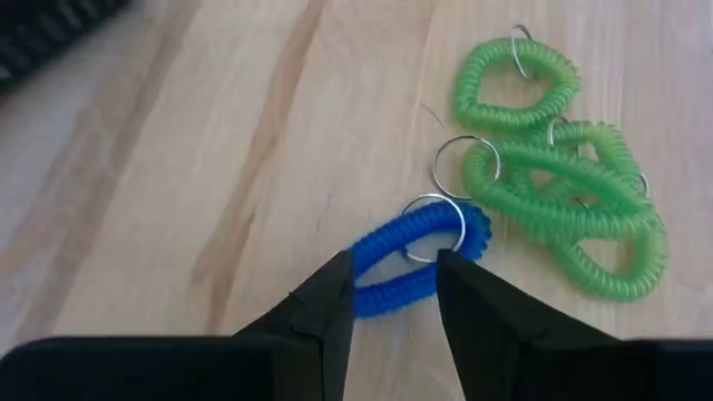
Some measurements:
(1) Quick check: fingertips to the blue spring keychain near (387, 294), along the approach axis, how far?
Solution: 0.6 cm.
